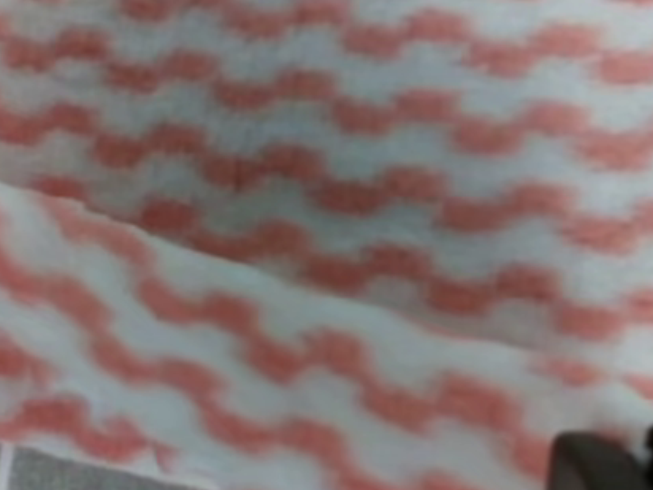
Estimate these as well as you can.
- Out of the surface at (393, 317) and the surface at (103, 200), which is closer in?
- The surface at (393, 317).
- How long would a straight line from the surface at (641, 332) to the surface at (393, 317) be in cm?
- 4.5 centimeters.
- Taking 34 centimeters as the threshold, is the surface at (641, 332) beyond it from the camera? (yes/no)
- No.
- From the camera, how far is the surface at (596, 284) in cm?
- 17.3 centimeters.
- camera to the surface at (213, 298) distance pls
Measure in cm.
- 16.1 centimeters.
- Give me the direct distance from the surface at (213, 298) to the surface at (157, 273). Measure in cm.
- 1.1 centimeters.
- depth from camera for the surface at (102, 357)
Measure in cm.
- 16.2 centimeters.
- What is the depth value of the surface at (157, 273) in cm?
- 16.2 centimeters.
